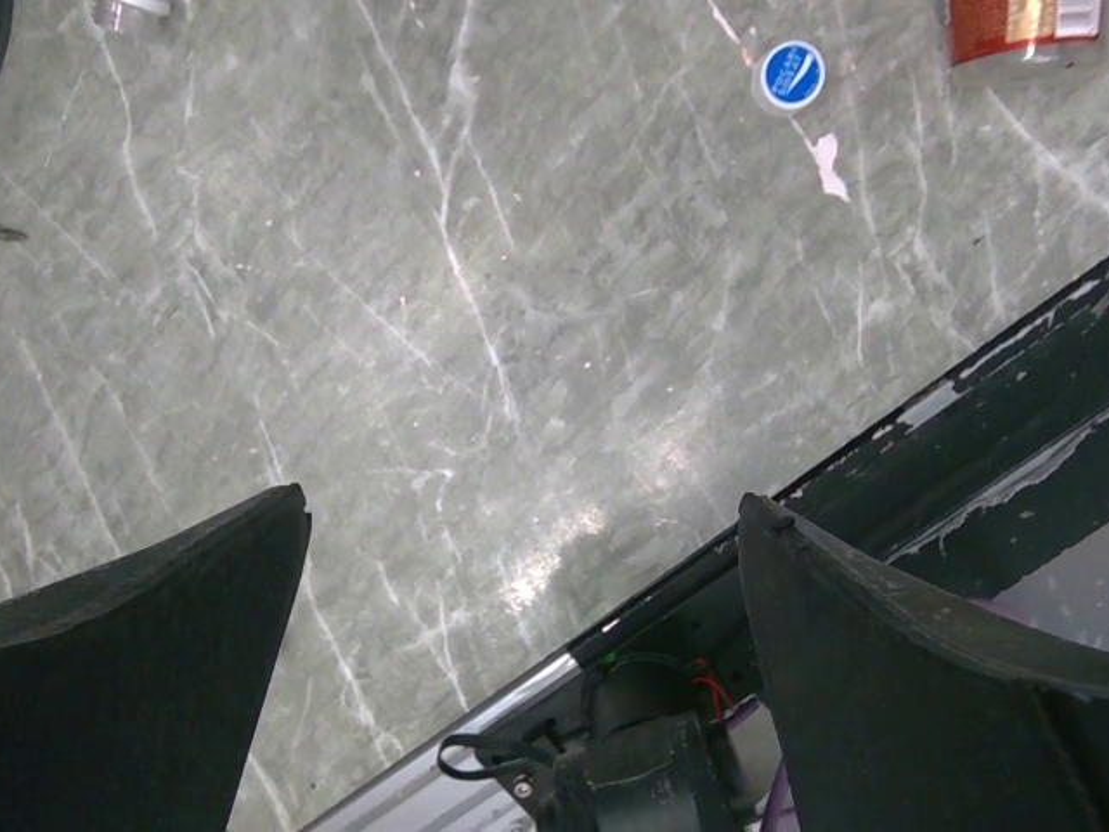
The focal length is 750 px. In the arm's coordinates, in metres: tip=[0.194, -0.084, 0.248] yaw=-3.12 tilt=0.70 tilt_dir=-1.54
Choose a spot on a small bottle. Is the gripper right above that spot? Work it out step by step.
Small bottle: pixel (1019, 39)
Going straight down, the gripper lands at: (546, 365)
Offset right in the picture ≈ 0.192 m
Offset up in the picture ≈ 0.142 m
Picture right, in the arm's axes = (cos(yaw), sin(yaw)) = (cos(-3.12), sin(-3.12)) = (-1.000, -0.022)
Picture up, in the arm's axes = (-sin(yaw), cos(yaw)) = (0.022, -1.000)
Move = offset right × picture right + offset up × picture up = 0.192 × (-1.000, -0.022) + 0.142 × (0.022, -1.000) = (-0.189, -0.146) m
Target = tip + move = (0.194, -0.084) + (-0.189, -0.146) = (0.005, -0.230) m
Length of the move = √((-0.189)² + (-0.146)²) = 0.239 m
Lined up (within 0.02 m)? 0.239 ≥ 0.02, so no
